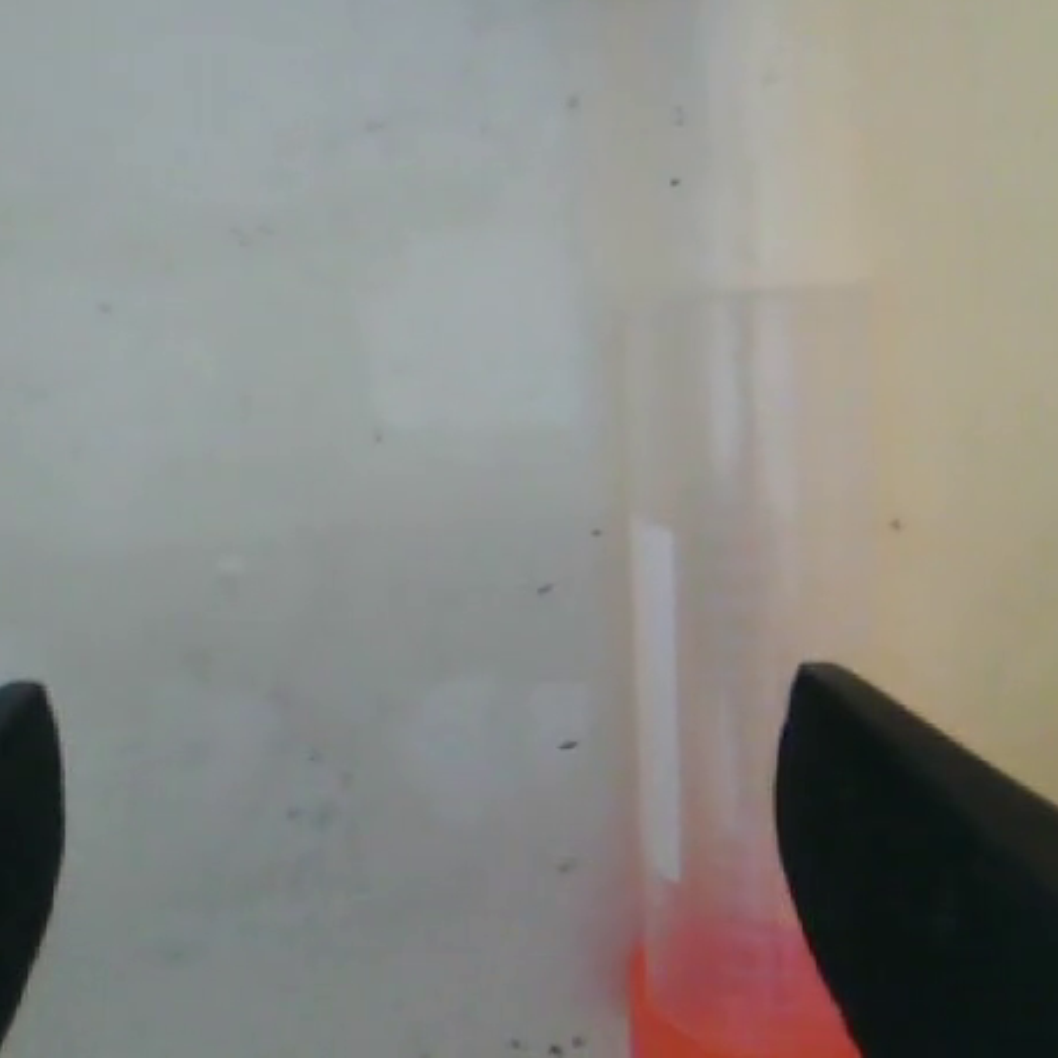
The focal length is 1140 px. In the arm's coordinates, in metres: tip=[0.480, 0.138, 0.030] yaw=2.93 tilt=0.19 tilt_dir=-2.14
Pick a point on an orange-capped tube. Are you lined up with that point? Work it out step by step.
Orange-capped tube: at (682, 640)
Spot straight below the gripper: (395, 645)
Offset right in the picture ~ 0.039 m
Offset up in the picture ~ 0.001 m
Picture right, in the arm's axes = (cos(yaw), sin(yaw)) = (cos(2.93), sin(2.93)) = (-0.978, 0.210)
Picture up, in the arm's axes = (-sin(yaw), cos(yaw)) = (-0.210, -0.978)
Move = offset right * picture right + offset up * picture up = 0.039 * (-0.978, 0.210) + 0.001 * (-0.210, -0.978) = (-0.038, 0.007) m
Goal = tip + move = (0.480, 0.138) + (-0.038, 0.007) = (0.442, 0.145) m
Distance to move = sqrt((-0.038)**2 + 0.007**2) = 0.039 m
Lined up (within 0.02 m)? 0.039 >= 0.02, so no
